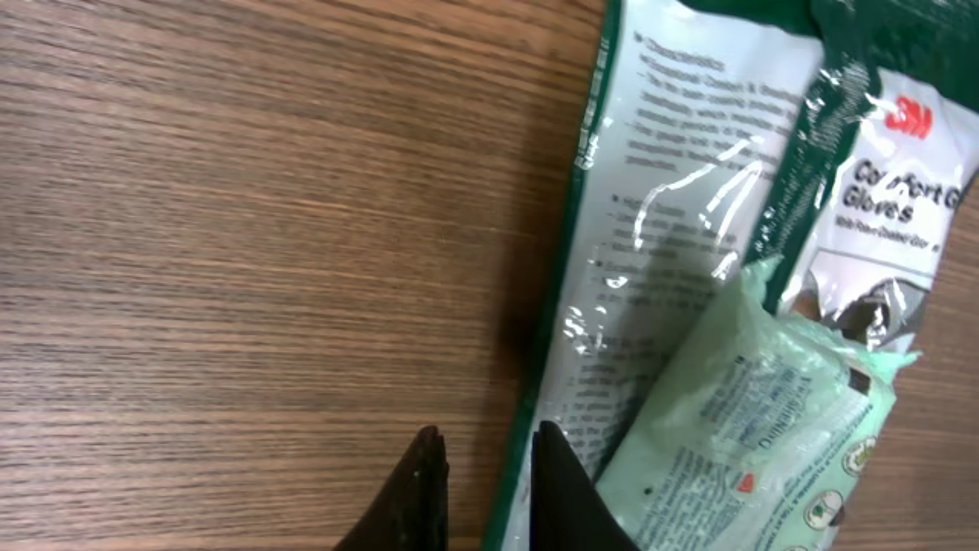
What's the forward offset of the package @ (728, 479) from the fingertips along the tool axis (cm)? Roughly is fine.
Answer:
around 2 cm
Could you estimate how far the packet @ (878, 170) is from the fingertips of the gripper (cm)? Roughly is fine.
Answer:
around 13 cm
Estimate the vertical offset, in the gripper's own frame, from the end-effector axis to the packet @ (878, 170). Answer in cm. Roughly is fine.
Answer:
up 4 cm
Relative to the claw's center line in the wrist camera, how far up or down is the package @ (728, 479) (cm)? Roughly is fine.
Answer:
down 3 cm
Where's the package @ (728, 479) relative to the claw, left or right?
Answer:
right
